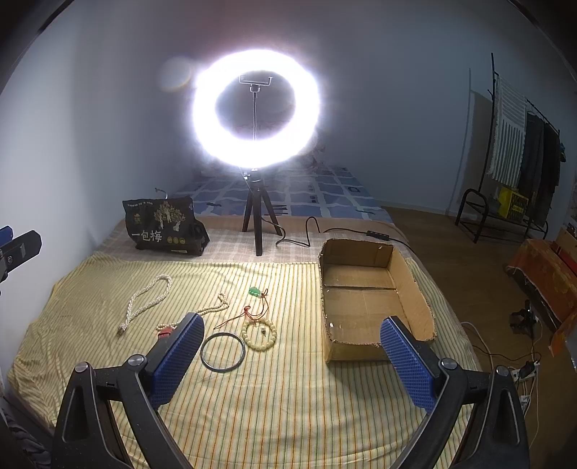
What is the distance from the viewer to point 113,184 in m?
0.570

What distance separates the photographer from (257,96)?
382 millimetres

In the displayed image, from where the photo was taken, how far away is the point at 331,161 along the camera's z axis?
166.0 cm

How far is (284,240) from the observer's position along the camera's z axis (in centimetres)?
59.1

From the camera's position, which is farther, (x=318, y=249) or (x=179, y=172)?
(x=179, y=172)

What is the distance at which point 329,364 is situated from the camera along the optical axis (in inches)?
11.48

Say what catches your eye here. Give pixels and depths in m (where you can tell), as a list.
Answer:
- small green pendant (255, 290): 0.419 m
- open cardboard box (414, 288): 0.352 m
- yellow striped cloth (288, 397): 0.248 m
- red cord (247, 309)
- pale bead bracelet (259, 335)

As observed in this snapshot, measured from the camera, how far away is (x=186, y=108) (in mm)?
977

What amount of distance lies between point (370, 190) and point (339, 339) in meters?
1.709

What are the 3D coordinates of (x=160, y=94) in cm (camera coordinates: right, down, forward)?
(-60.2, -72.4, 70.0)

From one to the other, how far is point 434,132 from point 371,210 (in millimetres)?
1375

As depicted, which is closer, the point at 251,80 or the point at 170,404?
the point at 170,404

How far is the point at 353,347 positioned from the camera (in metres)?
0.254

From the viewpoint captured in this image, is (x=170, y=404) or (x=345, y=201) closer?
(x=170, y=404)

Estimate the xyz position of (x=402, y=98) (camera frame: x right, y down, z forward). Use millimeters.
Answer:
(899, -1221, 1300)

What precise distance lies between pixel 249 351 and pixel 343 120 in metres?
1.708

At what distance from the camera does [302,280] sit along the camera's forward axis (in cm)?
45.1

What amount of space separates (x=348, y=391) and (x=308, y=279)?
0.806 ft
